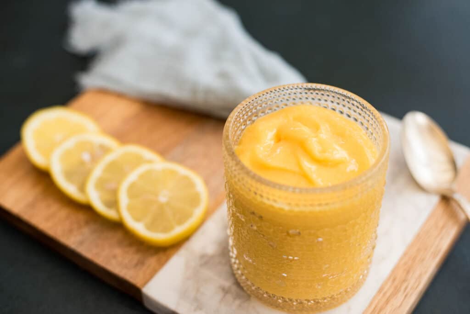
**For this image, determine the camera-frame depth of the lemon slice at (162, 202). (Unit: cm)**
It's about 50.7cm away.

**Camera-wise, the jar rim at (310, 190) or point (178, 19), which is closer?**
The jar rim at (310, 190), I think.

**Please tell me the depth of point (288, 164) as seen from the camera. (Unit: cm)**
It's 41.8cm away.

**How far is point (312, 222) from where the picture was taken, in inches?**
Around 16.0in.

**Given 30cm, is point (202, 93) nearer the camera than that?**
no

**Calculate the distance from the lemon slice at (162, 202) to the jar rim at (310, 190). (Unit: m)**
I'd say 0.136m.

